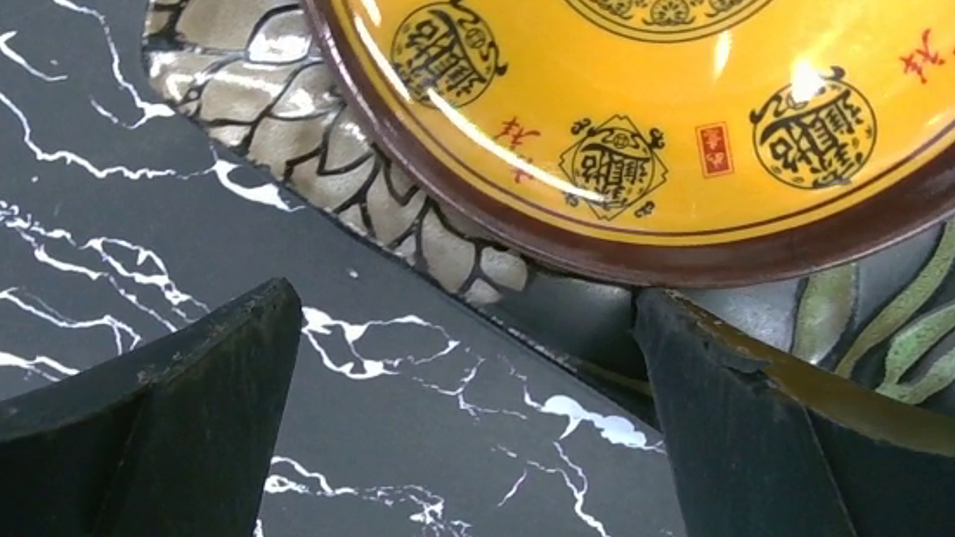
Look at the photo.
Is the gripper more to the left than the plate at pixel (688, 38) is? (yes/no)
Yes
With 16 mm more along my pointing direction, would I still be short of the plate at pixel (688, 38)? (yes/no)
Yes
